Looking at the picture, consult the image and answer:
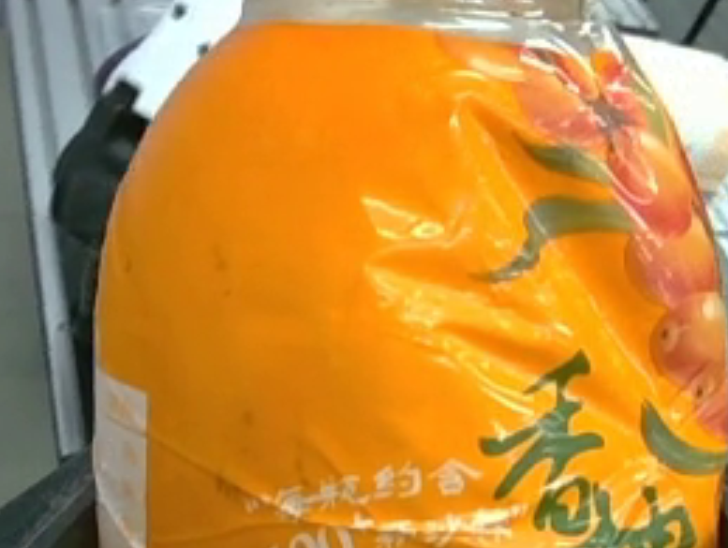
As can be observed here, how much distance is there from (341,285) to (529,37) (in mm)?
30

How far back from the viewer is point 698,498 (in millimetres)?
99

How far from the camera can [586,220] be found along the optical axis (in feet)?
0.31

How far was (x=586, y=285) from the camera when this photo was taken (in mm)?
93

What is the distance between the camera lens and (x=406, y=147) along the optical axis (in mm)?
92

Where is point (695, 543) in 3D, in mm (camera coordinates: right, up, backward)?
(30, -25, -98)

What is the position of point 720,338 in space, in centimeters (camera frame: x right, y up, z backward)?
(3.4, -0.6, -10.5)

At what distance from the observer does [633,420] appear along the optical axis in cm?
9.4

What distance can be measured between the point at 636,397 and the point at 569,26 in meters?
0.04

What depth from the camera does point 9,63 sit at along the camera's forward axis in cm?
72.1

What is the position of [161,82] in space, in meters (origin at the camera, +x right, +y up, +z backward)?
(-0.086, 0.081, -0.471)

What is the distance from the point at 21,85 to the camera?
701mm

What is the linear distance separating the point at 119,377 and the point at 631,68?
57mm

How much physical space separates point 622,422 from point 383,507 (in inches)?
0.88

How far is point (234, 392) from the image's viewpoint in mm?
91

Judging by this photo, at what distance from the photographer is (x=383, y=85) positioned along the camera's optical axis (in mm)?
94
